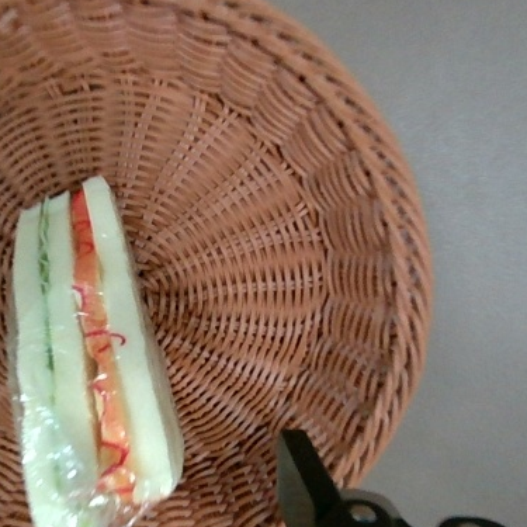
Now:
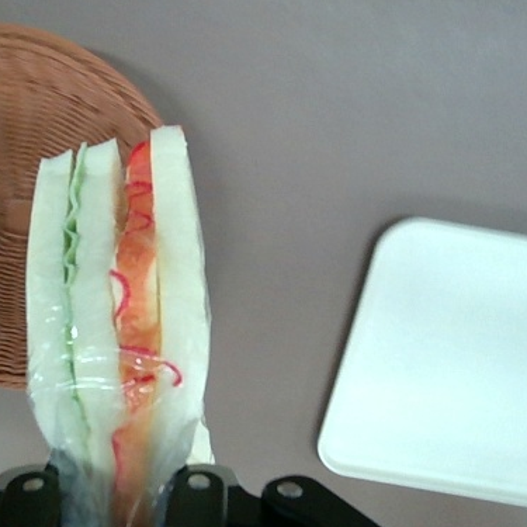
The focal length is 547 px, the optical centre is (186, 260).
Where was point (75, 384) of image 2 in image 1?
moved
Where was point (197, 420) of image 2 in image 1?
moved
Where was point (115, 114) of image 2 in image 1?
[334, 198]
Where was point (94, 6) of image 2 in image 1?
[355, 21]
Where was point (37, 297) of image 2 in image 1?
moved
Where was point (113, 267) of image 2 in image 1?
moved
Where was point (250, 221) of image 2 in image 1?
[441, 414]
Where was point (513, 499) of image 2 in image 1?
out of view
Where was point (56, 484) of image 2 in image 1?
on the gripper
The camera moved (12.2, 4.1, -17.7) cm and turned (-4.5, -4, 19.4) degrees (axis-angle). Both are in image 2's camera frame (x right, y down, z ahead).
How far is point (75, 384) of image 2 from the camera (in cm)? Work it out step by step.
Same point in image 1: it moved, so can't triangulate
Depth by eye ≈ 12.9 cm
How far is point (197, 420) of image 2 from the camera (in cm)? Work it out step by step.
Same point in image 1: it moved, so can't triangulate
Depth by eye ≈ 13.0 cm
